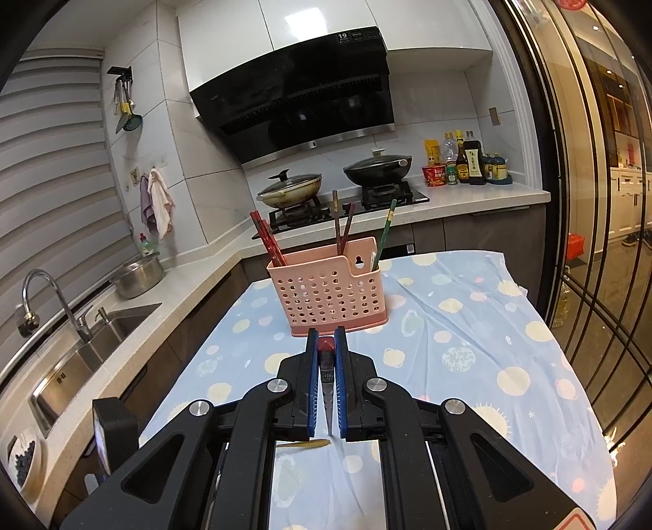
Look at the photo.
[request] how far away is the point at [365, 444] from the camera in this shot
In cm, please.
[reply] 24.4
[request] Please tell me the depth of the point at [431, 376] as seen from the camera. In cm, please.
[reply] 30.6
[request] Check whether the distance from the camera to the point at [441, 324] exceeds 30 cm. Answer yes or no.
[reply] yes
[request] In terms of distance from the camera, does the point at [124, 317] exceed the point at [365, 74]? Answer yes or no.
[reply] no
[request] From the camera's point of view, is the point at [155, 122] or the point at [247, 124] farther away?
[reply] point at [247, 124]
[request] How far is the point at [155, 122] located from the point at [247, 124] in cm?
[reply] 48.1
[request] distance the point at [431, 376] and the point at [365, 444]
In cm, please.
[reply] 13.0
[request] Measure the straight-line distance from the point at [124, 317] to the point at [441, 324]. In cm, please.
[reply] 98.0
